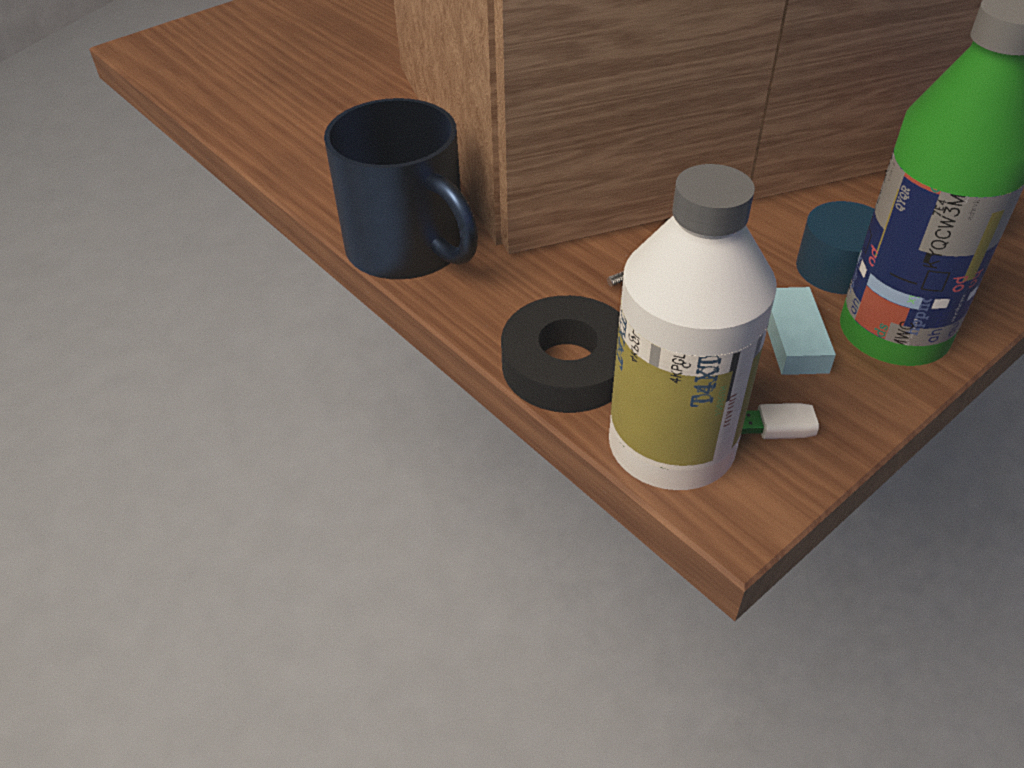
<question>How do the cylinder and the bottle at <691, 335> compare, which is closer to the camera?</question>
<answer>The bottle</answer>
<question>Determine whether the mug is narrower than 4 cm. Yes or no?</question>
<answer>No</answer>
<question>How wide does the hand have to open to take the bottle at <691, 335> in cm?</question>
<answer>Around 6.1 cm</answer>
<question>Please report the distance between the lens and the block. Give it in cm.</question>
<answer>Around 49.3 cm</answer>
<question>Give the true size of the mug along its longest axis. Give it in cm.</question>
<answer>Around 10.8 cm</answer>
